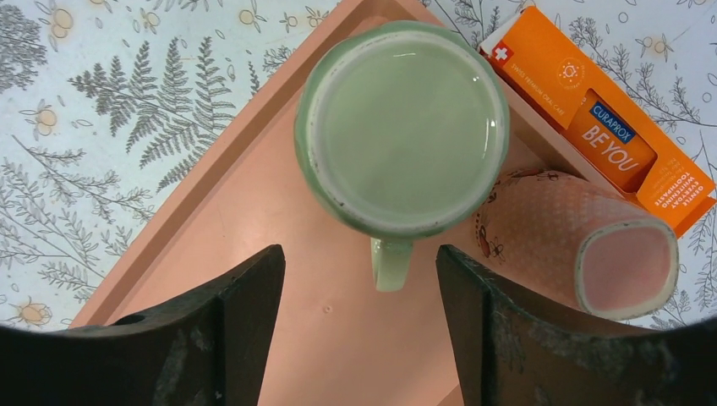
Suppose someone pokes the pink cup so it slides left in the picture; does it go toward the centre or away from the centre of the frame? Toward the centre.
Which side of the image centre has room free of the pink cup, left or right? Left.
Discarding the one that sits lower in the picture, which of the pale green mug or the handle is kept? The pale green mug.
